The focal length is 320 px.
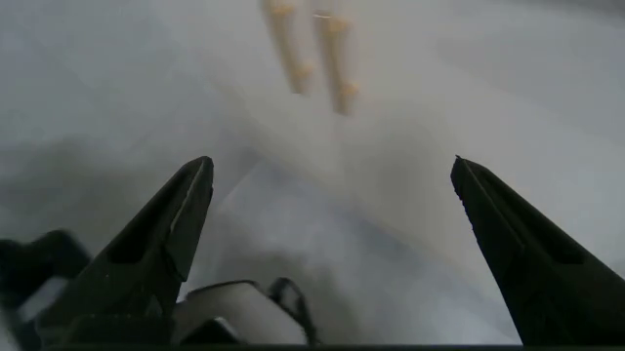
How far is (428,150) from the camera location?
464mm

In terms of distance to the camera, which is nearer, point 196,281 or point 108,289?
point 108,289

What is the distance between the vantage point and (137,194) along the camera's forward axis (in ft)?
2.70

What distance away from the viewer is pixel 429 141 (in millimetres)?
445

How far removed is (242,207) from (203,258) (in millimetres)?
206

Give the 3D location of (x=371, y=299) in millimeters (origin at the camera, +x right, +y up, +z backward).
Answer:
(158, -329, -826)

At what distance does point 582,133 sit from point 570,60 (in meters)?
0.08

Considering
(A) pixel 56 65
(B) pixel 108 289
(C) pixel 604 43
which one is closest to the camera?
(B) pixel 108 289

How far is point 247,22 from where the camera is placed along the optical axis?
454 mm

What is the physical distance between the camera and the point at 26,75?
537mm

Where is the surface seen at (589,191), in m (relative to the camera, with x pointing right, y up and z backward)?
(0.304, -0.019, -0.342)

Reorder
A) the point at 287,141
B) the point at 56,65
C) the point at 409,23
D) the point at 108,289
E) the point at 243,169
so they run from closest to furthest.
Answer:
1. the point at 108,289
2. the point at 409,23
3. the point at 56,65
4. the point at 287,141
5. the point at 243,169

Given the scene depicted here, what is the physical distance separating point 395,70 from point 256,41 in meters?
0.23

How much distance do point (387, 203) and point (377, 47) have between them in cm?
43.1

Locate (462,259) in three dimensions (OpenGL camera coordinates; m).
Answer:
(0.345, -0.196, -0.720)

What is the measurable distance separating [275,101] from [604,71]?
0.49m

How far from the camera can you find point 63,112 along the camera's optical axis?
605 mm

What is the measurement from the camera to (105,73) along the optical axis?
628mm

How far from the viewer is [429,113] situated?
1.303 ft

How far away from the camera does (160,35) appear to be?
671 mm

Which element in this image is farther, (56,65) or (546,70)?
(56,65)

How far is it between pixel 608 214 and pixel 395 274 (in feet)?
1.80
